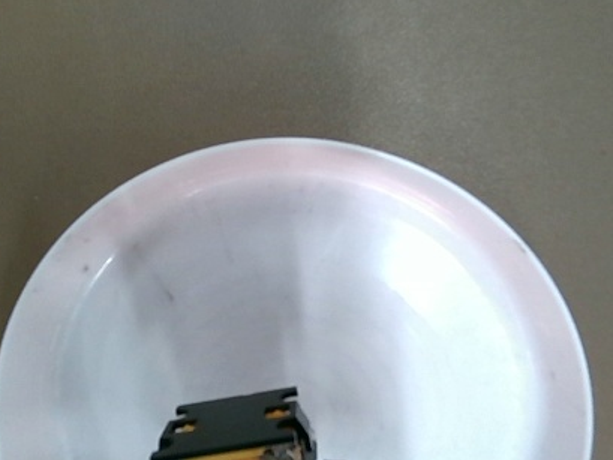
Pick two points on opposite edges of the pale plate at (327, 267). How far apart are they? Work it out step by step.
Physical size ~ 17.8 cm
Edges: (5, 337), (585, 364)
Size in pixels = sqrt((585 - 5)**2 + (364 - 337)**2) = 581 px
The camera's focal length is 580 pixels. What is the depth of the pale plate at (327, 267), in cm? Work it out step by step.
Depth = focal length * physical size / size in pixels = 580 * 17.8 / 581 = 17.8 cm
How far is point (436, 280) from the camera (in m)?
0.179
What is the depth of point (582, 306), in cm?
18.8
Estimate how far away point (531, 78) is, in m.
0.175
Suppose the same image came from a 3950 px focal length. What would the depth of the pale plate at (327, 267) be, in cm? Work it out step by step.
Depth = focal length * physical size / size in pixels = 3950 * 17.8 / 581 = 121.0 cm
